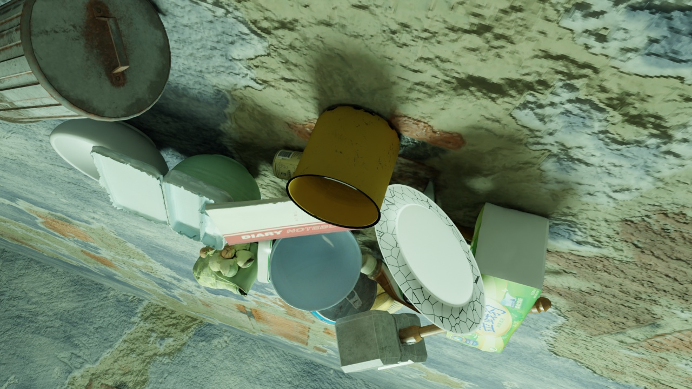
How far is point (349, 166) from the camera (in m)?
0.487
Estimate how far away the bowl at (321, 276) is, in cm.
80.6
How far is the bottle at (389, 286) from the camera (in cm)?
86.5
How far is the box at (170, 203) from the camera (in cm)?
69.3
